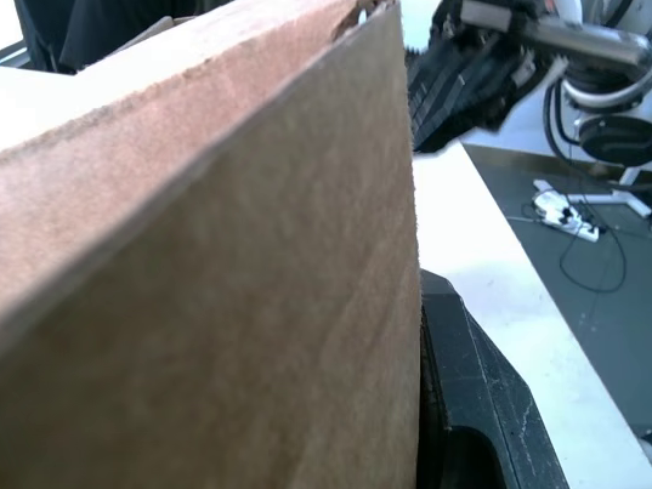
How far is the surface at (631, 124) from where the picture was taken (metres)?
0.327 metres.
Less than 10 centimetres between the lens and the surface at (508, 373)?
Yes.
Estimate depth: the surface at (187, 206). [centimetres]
4.3 centimetres.
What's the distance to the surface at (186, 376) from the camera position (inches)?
1.7 inches.
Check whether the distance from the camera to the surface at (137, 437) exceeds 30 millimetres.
Yes.
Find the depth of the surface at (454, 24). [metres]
0.192 metres.
